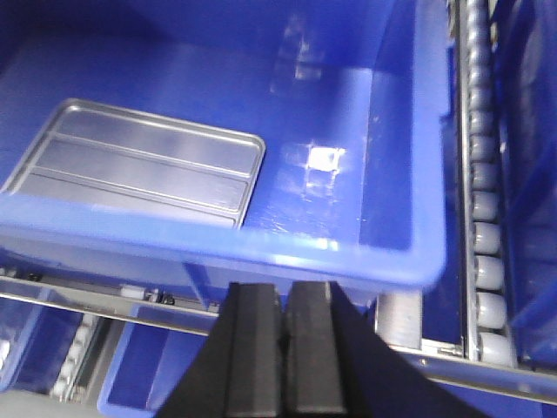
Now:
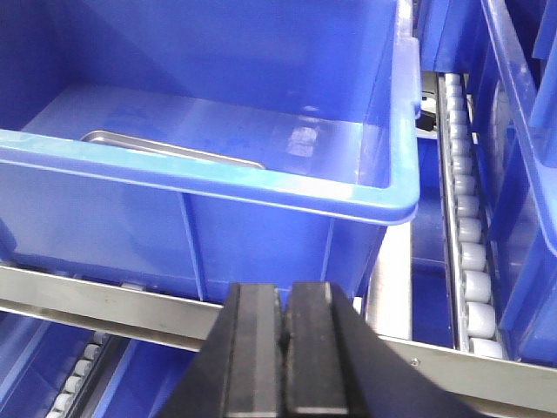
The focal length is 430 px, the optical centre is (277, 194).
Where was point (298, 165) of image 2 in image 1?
[300, 131]
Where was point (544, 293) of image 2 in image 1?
out of view
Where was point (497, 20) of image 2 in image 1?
out of view
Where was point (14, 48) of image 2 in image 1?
out of view
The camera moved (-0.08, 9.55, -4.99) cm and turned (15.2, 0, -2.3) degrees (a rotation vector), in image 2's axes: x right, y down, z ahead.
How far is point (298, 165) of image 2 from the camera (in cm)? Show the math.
Match in image 1: (300, 131)
Lens distortion: small
Corrected for the turn = (300, 131) rotated by (-15.2, 0, 2.3) degrees = (300, 247)
Shift in y = 247 - 165 = 82 px
Pixels from centre = 247 - 194 = 53 px
Depth = (focal length × move down - pixels from centre × move ahead) / shift = (430 × 9.55 - 53 × (-4.99)) / 82 = (4106.5 - (-264.47)) / 82 = 4370.97 / 82 = 53.3 cm
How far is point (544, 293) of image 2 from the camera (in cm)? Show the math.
Match in image 1: out of view, so can't triangulate
Depth by eye ≈ 30.2 cm
